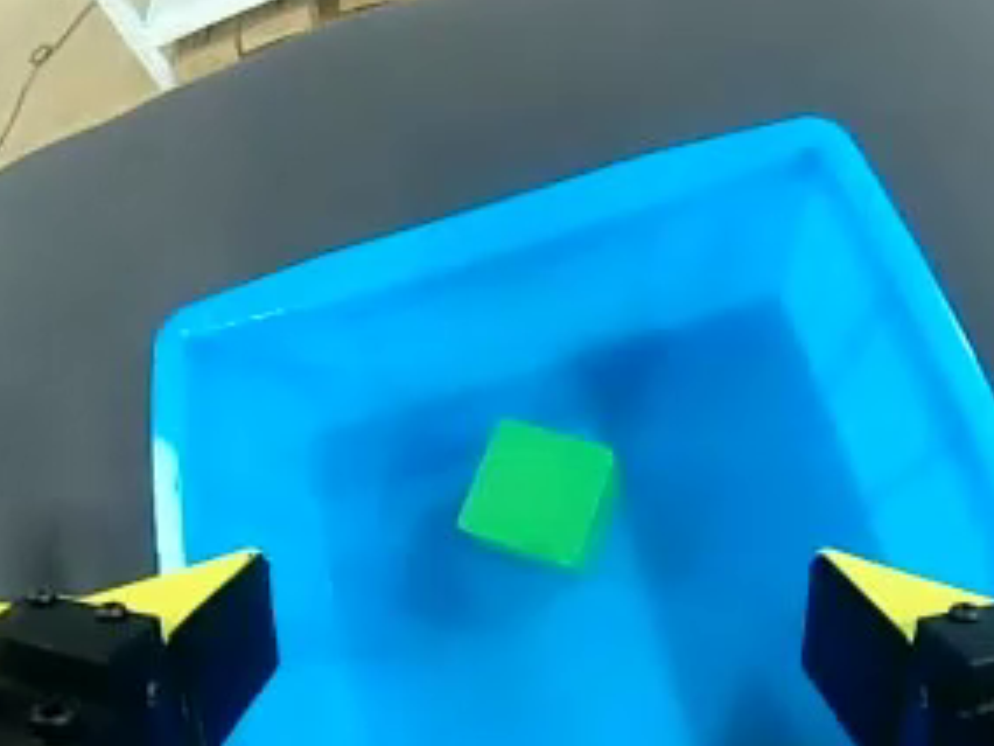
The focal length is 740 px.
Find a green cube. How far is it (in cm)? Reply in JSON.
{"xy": [537, 502], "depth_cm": 16.5}
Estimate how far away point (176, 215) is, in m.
0.272
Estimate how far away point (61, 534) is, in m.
0.214
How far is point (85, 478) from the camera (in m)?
0.223
